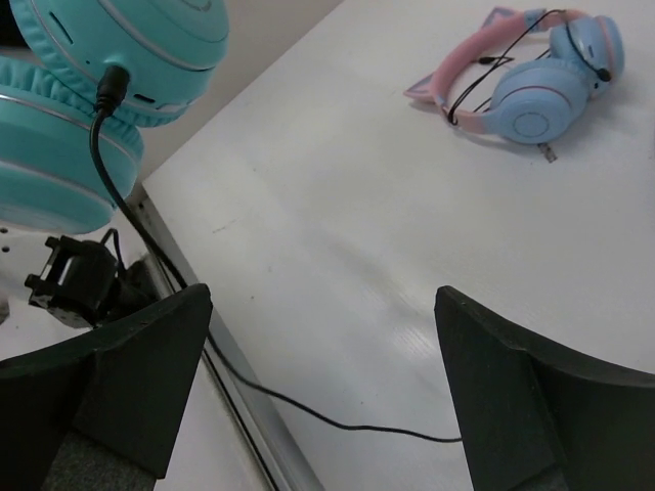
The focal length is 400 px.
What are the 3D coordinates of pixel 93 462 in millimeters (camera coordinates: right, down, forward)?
(-48, 44, 79)

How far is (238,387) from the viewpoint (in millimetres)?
425

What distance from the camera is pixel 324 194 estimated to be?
520 mm

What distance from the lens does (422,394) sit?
0.345 m

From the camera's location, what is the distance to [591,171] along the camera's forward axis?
0.384 meters

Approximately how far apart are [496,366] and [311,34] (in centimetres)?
79.2

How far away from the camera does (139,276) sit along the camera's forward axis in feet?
1.921

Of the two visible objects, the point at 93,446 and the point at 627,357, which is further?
the point at 627,357

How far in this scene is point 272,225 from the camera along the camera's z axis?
0.532 metres

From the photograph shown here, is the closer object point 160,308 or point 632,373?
point 632,373

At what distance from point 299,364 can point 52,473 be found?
34.8 centimetres

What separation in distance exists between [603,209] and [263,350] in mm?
362

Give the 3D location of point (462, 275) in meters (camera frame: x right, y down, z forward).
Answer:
(0.120, 0.032, 0.385)

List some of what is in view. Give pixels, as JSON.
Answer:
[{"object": "black cable", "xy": [95, 138]}]

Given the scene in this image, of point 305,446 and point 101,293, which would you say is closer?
point 305,446

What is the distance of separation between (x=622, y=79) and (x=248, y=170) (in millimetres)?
485

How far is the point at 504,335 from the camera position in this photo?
0.095m

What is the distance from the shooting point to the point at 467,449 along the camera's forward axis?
11.3 centimetres
